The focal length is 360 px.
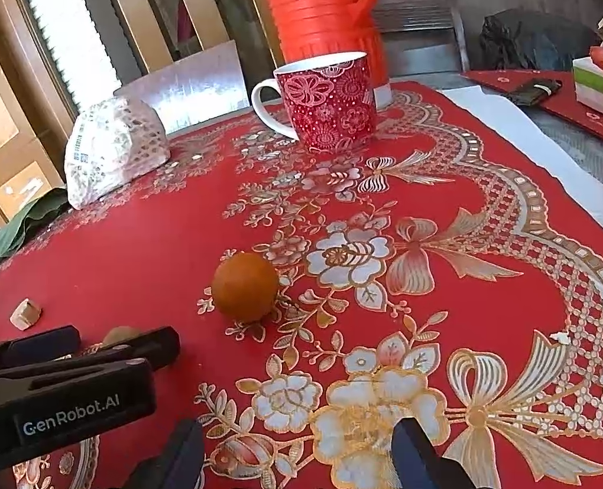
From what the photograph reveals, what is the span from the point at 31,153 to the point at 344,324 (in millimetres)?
1249

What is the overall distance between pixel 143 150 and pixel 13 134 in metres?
0.913

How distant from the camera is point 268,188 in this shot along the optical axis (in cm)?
30.6

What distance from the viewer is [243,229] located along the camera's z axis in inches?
10.32

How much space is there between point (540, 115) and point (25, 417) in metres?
0.516

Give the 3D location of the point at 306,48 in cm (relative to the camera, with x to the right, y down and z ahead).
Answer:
(0.7, -24.4, 40.0)

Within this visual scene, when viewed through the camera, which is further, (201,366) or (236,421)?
(201,366)

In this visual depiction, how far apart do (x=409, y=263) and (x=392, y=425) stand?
0.301ft

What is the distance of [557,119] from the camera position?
13.64 inches

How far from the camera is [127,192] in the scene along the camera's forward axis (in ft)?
1.417

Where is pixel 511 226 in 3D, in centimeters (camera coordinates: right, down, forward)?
(12.7, -1.8, 19.8)

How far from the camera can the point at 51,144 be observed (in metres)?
0.978

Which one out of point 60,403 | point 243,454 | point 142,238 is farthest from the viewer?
point 142,238

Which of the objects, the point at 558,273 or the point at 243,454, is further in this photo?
the point at 558,273

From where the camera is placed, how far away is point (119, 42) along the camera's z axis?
89.5 cm

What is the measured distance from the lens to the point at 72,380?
0.301ft

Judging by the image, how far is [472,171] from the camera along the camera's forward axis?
0.259 metres

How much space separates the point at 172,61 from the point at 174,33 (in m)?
0.107

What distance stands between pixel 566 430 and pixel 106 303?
0.282m

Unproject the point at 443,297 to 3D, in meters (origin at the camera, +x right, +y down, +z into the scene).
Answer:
(0.068, 0.023, 0.165)

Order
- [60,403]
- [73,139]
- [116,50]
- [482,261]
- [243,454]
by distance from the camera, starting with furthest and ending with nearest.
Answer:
[116,50] → [73,139] → [482,261] → [243,454] → [60,403]

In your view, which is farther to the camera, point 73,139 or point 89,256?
point 73,139

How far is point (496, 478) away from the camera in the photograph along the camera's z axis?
0.302 feet
